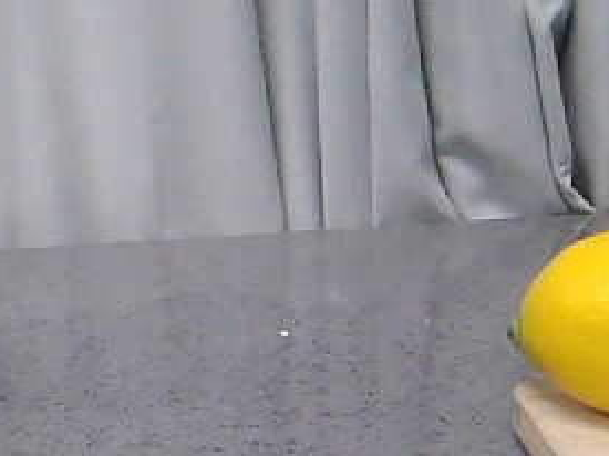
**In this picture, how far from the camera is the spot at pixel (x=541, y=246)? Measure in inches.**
26.4 in.

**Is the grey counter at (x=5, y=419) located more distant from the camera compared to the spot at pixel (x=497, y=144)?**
No.

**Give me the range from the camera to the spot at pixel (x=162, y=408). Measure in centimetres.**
45.3 cm.

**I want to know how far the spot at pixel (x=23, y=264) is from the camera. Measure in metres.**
0.675 m.

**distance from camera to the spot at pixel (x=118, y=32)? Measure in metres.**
0.694 m.

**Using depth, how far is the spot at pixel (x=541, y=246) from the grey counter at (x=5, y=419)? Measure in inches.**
14.0 in.

